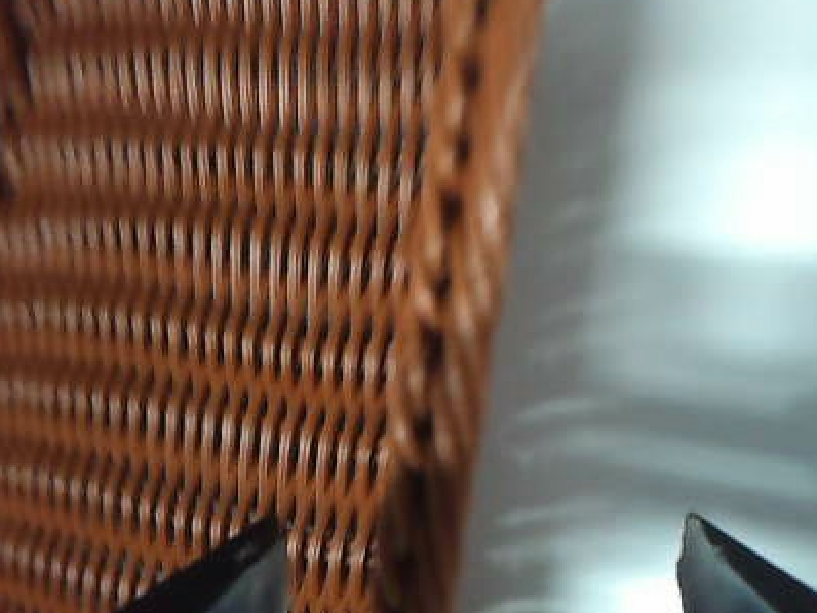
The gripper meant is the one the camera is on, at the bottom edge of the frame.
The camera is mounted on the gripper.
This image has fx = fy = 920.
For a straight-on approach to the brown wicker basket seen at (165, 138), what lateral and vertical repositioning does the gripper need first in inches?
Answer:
That's 3.1in left and 1.6in up.
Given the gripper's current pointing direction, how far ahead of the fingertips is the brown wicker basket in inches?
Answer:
Roughly 5.1in ahead of the tips.
